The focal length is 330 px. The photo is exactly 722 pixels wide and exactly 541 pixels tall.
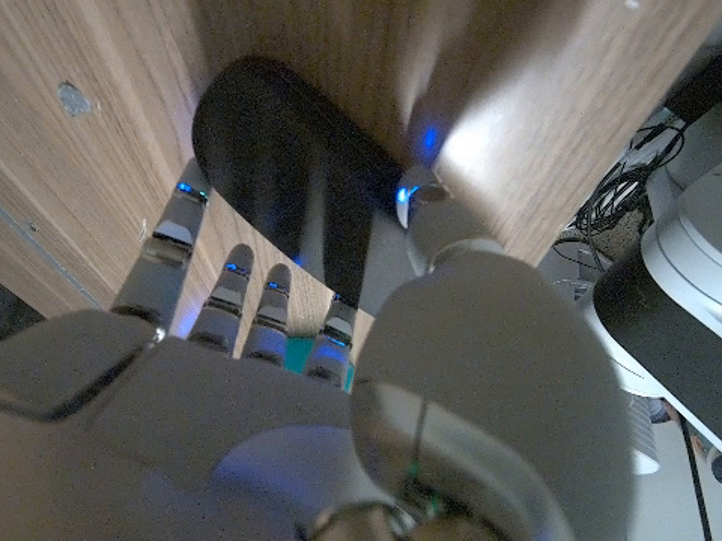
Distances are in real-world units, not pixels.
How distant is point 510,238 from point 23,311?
0.919m

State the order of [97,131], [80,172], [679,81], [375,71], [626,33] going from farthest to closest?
1. [679,81]
2. [80,172]
3. [97,131]
4. [375,71]
5. [626,33]

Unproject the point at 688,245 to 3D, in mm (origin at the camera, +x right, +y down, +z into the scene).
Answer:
(314, -22, 362)

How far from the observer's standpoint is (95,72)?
0.520 feet

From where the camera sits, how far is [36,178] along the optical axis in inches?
9.58

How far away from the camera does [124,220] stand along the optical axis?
0.252 m

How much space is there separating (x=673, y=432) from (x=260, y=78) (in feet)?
4.388

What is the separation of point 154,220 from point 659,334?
0.525m

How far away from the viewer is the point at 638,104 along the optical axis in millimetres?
117

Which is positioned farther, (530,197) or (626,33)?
(530,197)

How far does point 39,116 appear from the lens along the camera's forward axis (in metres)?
0.192

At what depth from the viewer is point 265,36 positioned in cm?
12.7

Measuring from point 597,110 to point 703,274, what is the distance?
1.124ft

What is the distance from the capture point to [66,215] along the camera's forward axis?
0.904ft

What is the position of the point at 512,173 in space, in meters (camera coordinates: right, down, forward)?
(0.060, -0.036, 0.144)

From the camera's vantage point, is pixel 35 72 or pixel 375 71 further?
pixel 35 72

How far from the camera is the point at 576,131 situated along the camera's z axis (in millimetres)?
127

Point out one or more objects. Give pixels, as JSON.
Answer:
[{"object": "case", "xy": [280, 143]}]
